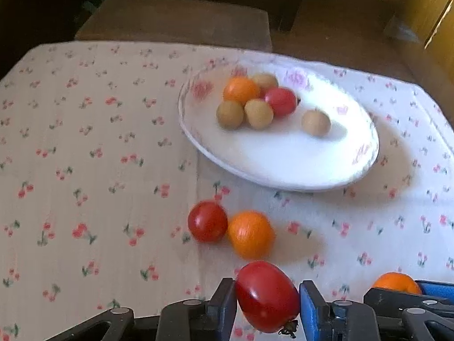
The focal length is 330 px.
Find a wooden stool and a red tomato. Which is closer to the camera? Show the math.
Wooden stool: pixel (128, 18), depth ~ 39.3 cm
Red tomato: pixel (270, 301), depth ~ 14.1 cm
Compare the depths: 14.1 < 39.3
Closer: red tomato
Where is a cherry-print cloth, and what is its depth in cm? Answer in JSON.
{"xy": [54, 206], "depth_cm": 21.0}
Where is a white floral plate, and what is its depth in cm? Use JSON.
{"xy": [279, 157], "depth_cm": 29.1}
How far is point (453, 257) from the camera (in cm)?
27.8
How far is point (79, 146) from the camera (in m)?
0.249
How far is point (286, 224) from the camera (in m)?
0.257
